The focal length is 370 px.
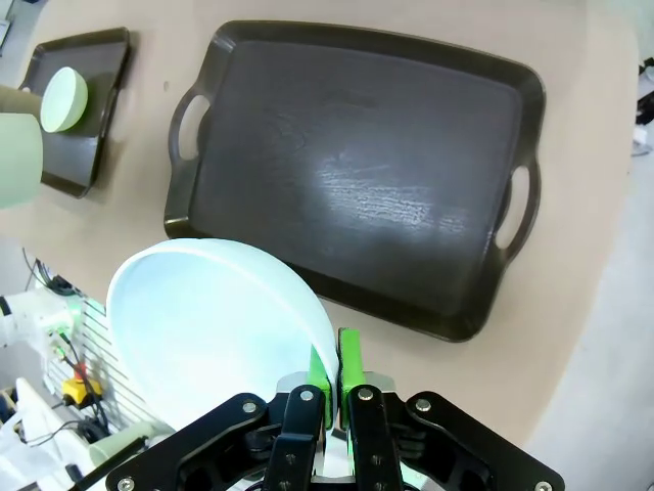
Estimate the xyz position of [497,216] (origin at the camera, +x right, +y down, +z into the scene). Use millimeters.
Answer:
(165, -37, 346)

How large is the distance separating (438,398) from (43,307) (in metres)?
0.929

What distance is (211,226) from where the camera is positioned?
44.2 cm

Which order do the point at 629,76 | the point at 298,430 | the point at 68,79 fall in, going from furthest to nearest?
the point at 68,79 → the point at 629,76 → the point at 298,430

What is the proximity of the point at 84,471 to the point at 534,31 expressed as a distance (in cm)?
134.7

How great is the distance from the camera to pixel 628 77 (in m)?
0.284

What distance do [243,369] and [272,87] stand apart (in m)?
0.344

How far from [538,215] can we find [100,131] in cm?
59.9

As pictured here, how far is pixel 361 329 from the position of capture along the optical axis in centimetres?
40.2

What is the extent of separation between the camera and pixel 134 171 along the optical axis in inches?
18.88

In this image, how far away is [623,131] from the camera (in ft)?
0.972

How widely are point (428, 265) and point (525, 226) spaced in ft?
0.351

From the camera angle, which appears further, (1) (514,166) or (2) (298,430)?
(1) (514,166)

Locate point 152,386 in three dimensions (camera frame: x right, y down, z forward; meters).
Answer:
(-0.086, 0.064, 0.157)

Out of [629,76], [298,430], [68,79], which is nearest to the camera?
[298,430]

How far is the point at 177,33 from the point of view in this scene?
0.441 meters

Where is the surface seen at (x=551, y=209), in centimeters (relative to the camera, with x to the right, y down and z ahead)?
(22.4, -4.5, 33.2)

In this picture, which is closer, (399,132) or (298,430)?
(298,430)

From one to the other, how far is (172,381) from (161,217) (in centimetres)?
36.3

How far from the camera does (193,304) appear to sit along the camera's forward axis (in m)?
0.150

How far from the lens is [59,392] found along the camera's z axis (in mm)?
829

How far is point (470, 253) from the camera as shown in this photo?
1.173ft

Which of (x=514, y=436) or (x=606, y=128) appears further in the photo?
(x=514, y=436)
